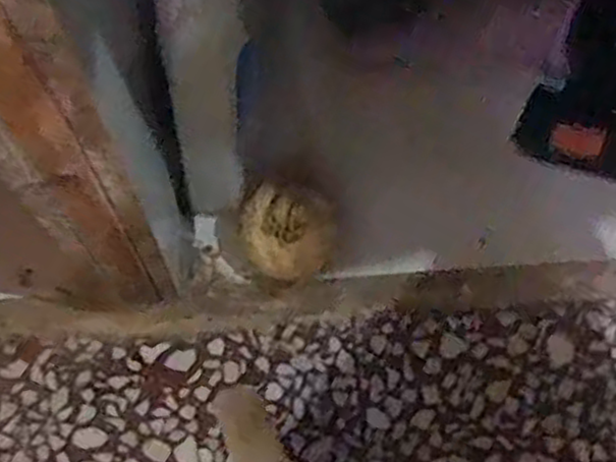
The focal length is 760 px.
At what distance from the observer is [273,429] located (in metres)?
0.419

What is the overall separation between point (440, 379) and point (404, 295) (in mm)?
52

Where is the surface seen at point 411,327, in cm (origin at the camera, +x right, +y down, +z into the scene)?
(6.0, 5.6, 44.4)

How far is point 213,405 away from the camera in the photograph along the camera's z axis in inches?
16.68

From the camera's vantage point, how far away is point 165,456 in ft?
1.356

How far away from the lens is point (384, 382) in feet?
1.421

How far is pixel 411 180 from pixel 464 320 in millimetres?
89

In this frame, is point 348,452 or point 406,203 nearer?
point 348,452

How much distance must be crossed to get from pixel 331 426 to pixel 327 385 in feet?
0.076

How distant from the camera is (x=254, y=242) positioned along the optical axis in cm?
40.8

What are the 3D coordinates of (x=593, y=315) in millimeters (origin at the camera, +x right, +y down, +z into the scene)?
(167, 50, 450)

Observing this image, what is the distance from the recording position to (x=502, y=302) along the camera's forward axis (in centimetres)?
45.1

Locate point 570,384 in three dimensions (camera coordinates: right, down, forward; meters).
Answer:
(0.149, 0.087, 0.437)

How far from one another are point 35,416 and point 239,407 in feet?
0.373

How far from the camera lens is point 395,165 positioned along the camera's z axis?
46.6 centimetres

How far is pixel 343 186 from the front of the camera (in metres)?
0.454

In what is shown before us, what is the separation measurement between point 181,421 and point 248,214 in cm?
12.1

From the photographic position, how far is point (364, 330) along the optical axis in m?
0.442

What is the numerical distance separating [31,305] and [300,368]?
160mm
